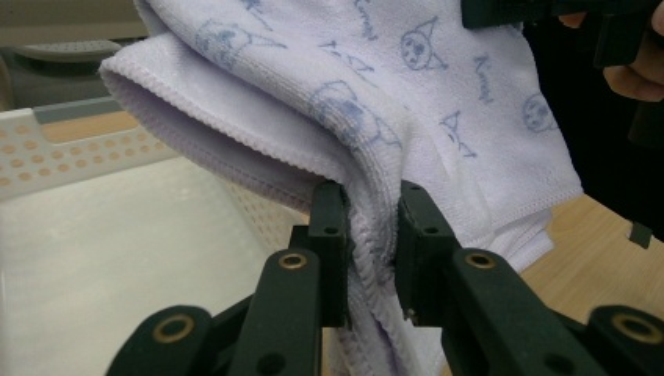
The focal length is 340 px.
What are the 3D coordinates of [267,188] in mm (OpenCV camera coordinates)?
(-23, 0, 120)

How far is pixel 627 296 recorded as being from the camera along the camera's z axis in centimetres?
35.1

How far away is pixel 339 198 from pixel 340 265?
0.02 meters

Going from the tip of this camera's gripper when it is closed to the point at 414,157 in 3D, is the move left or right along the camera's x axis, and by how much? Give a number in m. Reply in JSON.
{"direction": "right", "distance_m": 0.021}

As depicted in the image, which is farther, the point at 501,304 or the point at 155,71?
the point at 155,71

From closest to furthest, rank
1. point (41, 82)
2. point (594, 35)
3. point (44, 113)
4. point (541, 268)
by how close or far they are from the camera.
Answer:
point (594, 35)
point (44, 113)
point (541, 268)
point (41, 82)

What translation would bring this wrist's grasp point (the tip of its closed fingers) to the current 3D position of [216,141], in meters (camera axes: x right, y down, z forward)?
(-0.048, -0.023, 0.001)

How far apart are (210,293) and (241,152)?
0.692 ft

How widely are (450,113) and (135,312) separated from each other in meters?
0.27

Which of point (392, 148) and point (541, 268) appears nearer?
point (392, 148)

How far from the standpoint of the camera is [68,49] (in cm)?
147.6

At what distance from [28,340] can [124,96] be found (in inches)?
9.60

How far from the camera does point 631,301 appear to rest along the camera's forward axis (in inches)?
13.67

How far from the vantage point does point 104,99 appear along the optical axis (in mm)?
334

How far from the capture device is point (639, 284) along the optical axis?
1.197ft

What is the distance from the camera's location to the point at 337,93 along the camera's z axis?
0.306 ft

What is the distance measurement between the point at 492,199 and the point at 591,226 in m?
0.34

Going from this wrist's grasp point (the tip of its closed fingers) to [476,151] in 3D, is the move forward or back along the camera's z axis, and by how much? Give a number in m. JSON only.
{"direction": "forward", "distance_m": 0.068}

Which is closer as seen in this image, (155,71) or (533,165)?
(155,71)

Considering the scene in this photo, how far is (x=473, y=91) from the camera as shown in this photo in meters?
0.18

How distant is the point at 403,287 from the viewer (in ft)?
0.28

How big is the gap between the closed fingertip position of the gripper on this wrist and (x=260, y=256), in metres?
0.23

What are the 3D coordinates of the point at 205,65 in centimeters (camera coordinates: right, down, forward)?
(-3.7, -3.7, 10.0)

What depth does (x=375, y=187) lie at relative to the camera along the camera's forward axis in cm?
9.4

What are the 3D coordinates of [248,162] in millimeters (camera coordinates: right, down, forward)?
(-29, -9, 118)

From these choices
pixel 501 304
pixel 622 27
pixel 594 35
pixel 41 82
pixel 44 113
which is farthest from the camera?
pixel 41 82

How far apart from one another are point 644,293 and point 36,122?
621mm
